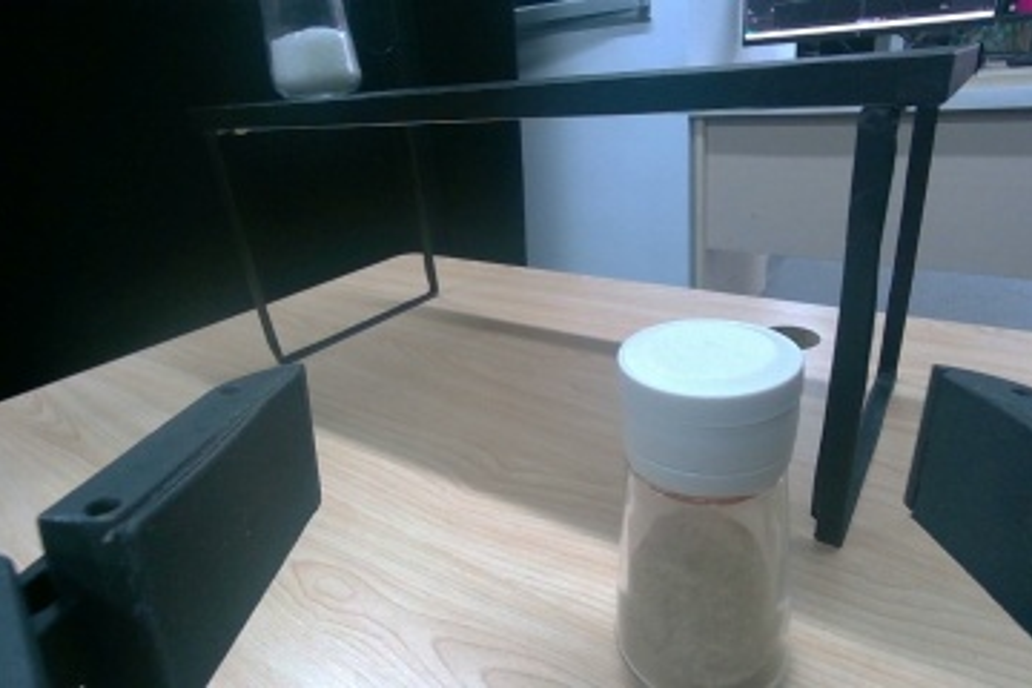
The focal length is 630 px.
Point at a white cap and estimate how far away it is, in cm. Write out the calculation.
Location: (709, 371)
Endpoints: (623, 407), (798, 407)
Size in the image = 798 − 623 = 175 px
Real size ≈ 6.4 cm
Distance from the camera = focal length × real size / size in the image = 630 × 6.4 / 175 = 23.0 cm
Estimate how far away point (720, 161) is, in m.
1.840
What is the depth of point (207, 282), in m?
1.328
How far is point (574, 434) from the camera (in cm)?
51.2
